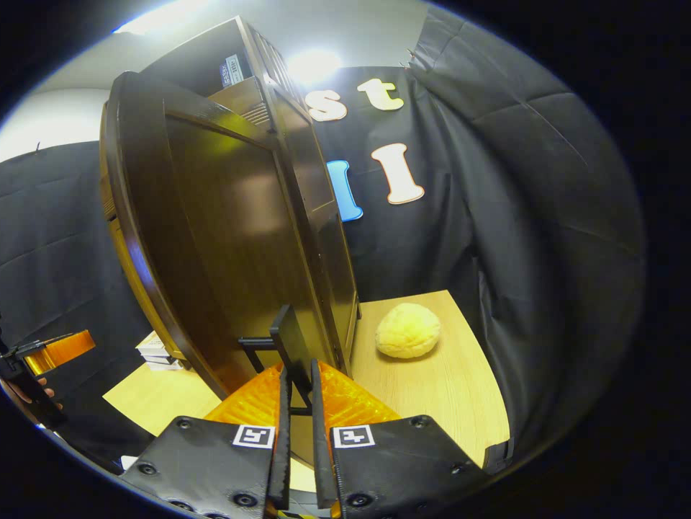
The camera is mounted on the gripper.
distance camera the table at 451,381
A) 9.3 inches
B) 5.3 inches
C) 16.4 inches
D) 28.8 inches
C
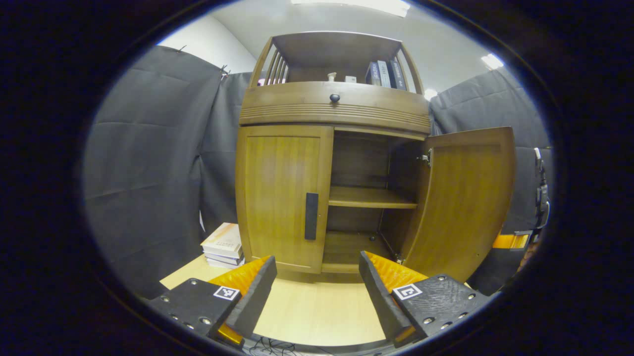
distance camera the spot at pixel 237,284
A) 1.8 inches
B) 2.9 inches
B
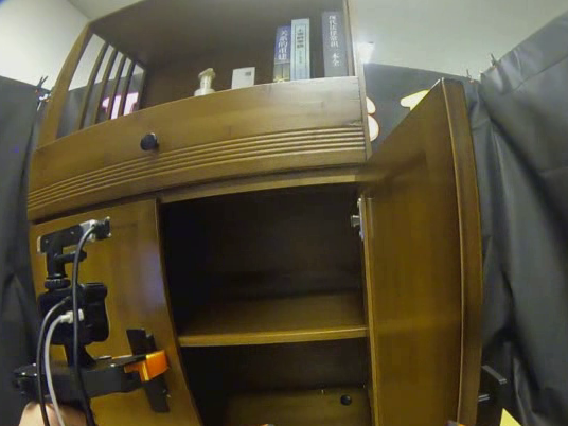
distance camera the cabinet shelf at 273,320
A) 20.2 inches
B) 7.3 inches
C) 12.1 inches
A
